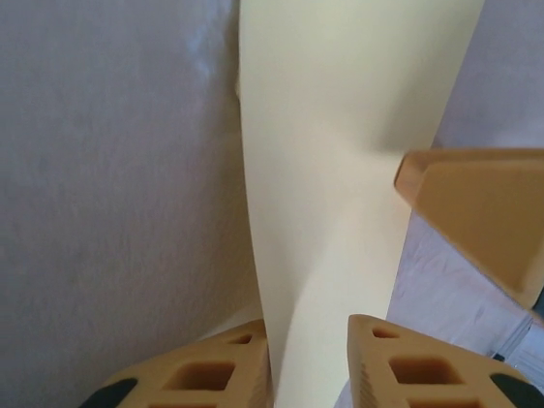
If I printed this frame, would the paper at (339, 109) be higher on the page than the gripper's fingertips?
yes

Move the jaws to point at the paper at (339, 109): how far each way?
right by 0.8cm, up by 4.7cm

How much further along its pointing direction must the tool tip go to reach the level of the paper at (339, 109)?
3.5cm

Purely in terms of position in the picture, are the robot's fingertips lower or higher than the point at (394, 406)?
higher

